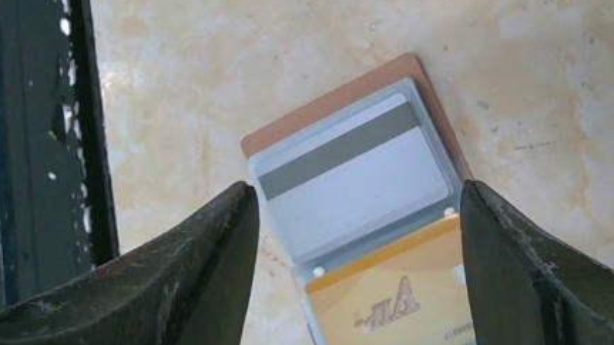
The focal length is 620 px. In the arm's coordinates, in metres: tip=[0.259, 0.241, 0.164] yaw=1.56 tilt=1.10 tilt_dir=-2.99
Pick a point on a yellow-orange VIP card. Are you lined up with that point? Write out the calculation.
Yellow-orange VIP card: pixel (389, 302)
Where the gripper would land if lowered vertically: (458, 217)
Error right in the picture ~ -0.031 m
Error up in the picture ~ -0.039 m
Picture right, in the arm's axes = (cos(yaw), sin(yaw)) = (cos(1.56), sin(1.56)) = (0.011, 1.000)
Picture up, in the arm's axes = (-sin(yaw), cos(yaw)) = (-1.000, 0.011)
Move = error right * picture right + error up * picture up = -0.031 * (0.011, 1.000) + (-0.039) * (-1.000, 0.011) = (0.039, -0.031) m
New position = tip + move = (0.259, 0.241) + (0.039, -0.031) = (0.298, 0.210) m
Length of the move = sqrt(0.039**2 + (-0.031)**2) = 0.050 m
Lined up (within 0.02 m)? 0.050 >= 0.02, so no
